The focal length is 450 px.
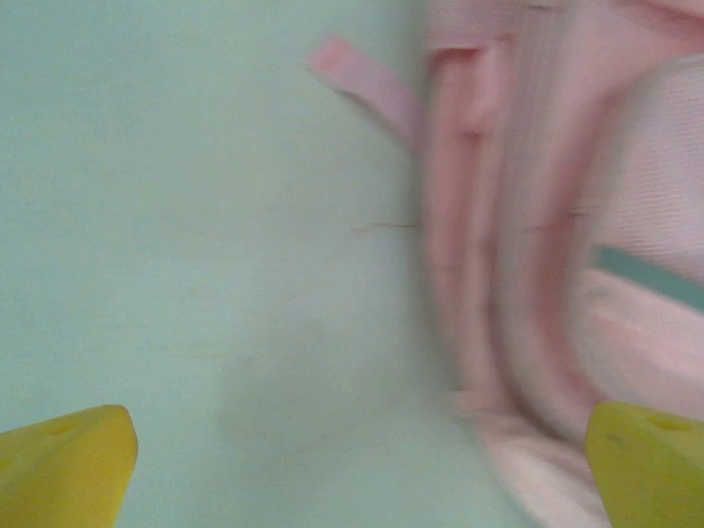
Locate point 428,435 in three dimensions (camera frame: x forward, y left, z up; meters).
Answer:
(0.224, -0.038, -0.086)

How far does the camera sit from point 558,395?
0.186 metres

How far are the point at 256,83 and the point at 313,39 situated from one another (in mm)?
43

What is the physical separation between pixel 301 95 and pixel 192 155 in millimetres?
68

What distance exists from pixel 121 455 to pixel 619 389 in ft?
0.577

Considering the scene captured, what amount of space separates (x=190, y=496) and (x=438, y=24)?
255 millimetres

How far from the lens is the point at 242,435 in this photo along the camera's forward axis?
0.215 metres

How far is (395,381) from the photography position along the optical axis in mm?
227

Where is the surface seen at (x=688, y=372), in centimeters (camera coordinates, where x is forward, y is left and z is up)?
(16.9, -12.8, -4.1)

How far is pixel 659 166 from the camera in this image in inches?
6.61

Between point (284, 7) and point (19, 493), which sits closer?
point (19, 493)

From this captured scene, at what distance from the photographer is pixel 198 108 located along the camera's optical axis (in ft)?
0.785

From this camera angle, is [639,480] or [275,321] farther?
[275,321]

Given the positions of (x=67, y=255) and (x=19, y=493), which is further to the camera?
(x=67, y=255)

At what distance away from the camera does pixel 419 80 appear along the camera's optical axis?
0.256 metres

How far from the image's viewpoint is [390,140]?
0.248 meters

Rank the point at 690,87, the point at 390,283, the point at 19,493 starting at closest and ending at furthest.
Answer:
1. the point at 19,493
2. the point at 690,87
3. the point at 390,283

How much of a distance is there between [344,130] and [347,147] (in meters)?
0.010

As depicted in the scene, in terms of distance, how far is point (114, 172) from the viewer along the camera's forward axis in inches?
9.01

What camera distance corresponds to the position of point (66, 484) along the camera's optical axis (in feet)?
0.246

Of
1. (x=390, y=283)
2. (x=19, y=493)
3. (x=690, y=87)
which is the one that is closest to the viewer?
(x=19, y=493)

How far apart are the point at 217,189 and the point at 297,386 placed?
0.358 ft

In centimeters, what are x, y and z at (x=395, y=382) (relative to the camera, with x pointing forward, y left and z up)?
(22.7, -2.2, -6.0)
